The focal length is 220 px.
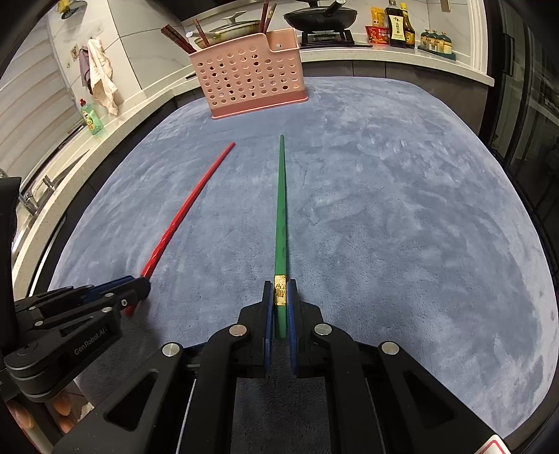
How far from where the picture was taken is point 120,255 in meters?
0.190

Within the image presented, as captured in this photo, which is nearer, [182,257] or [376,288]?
[376,288]

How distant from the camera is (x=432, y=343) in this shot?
0.097 metres

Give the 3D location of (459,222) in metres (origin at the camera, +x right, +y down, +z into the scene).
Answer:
(0.155, -0.011, 0.140)

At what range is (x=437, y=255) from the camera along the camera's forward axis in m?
0.130

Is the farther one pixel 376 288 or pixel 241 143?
pixel 241 143

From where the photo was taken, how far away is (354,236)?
0.505ft

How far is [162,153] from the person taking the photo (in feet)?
1.035

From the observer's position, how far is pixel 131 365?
0.386ft

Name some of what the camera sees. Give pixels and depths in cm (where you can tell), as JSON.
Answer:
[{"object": "pink perforated utensil holder", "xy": [252, 76], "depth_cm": 29.1}, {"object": "red chopstick", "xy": [189, 205], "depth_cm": 20.9}, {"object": "stove", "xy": [327, 38]}, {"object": "green soap bottle", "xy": [91, 119]}, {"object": "green chopstick", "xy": [280, 210], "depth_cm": 17.8}]

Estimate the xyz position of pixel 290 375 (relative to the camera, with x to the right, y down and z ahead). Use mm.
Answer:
(5, 82, 107)

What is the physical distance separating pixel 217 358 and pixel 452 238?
0.179 m

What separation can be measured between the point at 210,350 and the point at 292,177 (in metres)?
0.176

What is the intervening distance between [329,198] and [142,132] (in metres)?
0.675

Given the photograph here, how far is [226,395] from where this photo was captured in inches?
1.73

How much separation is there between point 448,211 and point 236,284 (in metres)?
0.188

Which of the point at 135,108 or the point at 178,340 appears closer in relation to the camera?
the point at 178,340

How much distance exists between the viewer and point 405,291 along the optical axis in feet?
0.399
